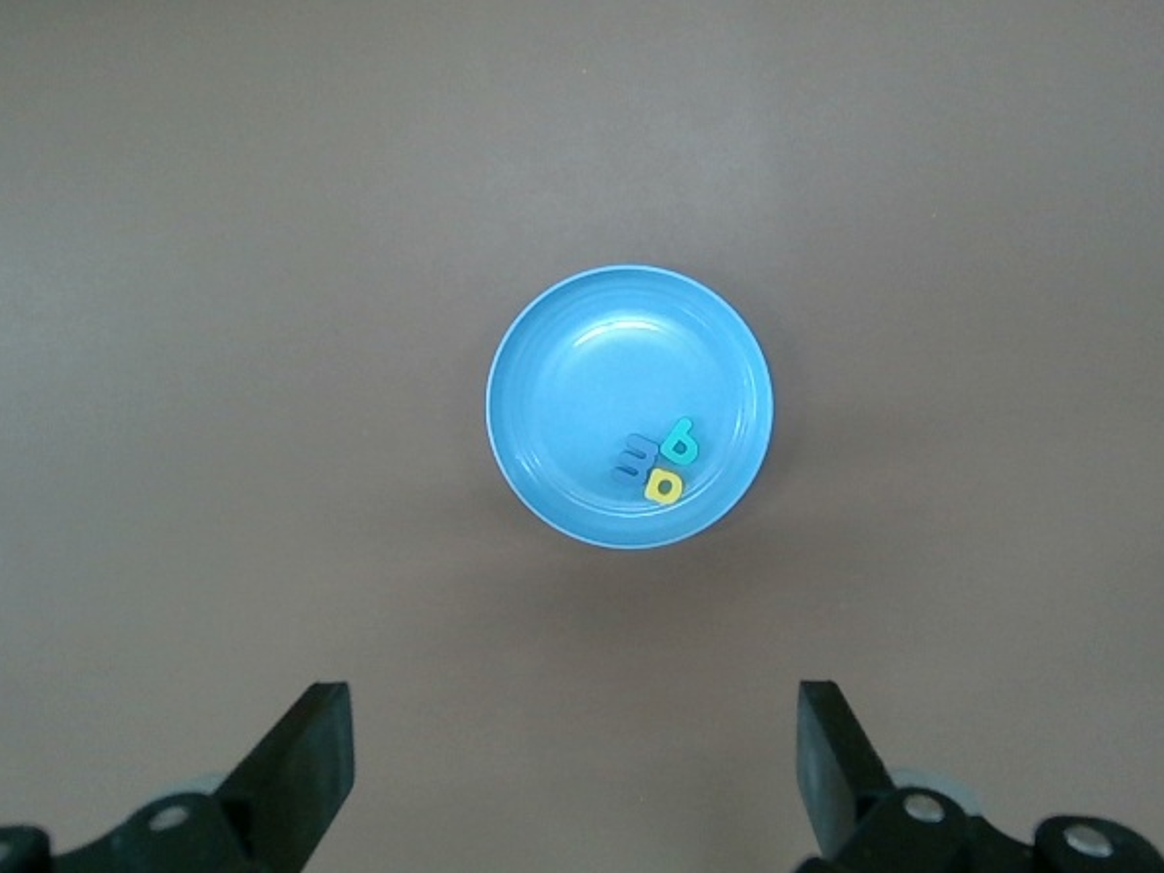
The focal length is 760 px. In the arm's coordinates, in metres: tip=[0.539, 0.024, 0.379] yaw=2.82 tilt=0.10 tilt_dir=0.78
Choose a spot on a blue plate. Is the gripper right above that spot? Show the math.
Blue plate: at (629, 405)
Spot straight below the gripper: (634, 405)
Gap right in the picture ≈ -0.003 m
Gap up in the picture ≈ 0.001 m
Picture right, in the arm's axes = (cos(yaw), sin(yaw)) = (cos(2.82), sin(2.82)) = (-0.949, 0.316)
Picture up, in the arm's axes = (-sin(yaw), cos(yaw)) = (-0.316, -0.949)
Move = gap right × picture right + gap up × picture up = -0.003 × (-0.949, 0.316) + 0.001 × (-0.316, -0.949) = (0.003, -0.002) m
Goal = tip + move = (0.539, 0.024) + (0.003, -0.002) = (0.542, 0.022) m
Length of the move = √(0.003² + (-0.002)²) = 0.004 m
Lined up (within 0.02 m)? 0.004 < 0.02, so yes
